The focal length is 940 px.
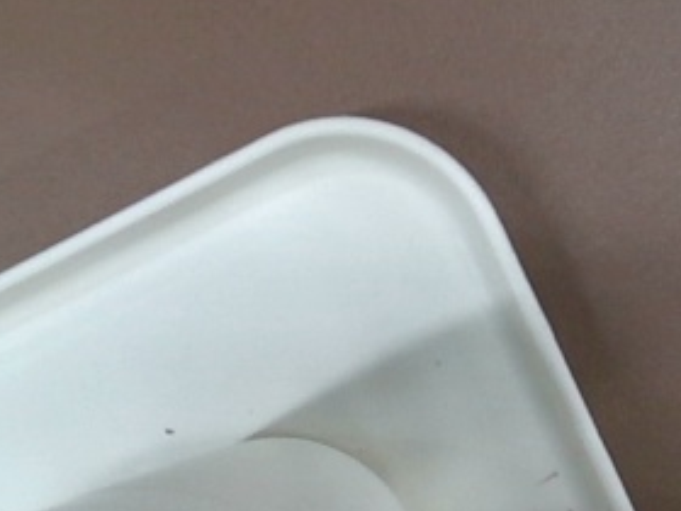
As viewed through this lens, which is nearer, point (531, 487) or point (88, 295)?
point (531, 487)

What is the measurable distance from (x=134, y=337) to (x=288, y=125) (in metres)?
0.055

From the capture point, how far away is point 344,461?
192mm

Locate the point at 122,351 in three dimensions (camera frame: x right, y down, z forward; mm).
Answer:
(-45, 20, 206)

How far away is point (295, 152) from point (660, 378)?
0.086 m

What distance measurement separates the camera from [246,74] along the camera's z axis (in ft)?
0.656

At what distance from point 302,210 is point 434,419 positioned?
50 millimetres

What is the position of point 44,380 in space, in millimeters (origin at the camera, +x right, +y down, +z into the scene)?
(-63, 27, 211)

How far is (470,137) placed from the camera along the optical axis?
0.622 ft

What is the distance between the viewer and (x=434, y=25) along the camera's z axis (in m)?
0.190

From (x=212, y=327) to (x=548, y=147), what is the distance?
3.09 inches

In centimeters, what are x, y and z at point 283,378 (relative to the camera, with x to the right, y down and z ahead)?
(-1.1, 2.6, 19.8)

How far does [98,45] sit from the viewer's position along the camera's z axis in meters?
0.207

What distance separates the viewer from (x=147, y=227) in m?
0.201

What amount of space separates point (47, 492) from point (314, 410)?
0.064 metres

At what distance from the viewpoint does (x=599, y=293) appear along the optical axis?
18.5 centimetres

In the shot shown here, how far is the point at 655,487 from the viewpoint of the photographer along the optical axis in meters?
0.184

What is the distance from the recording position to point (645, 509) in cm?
18.5

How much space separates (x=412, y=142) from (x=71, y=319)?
8.3 centimetres
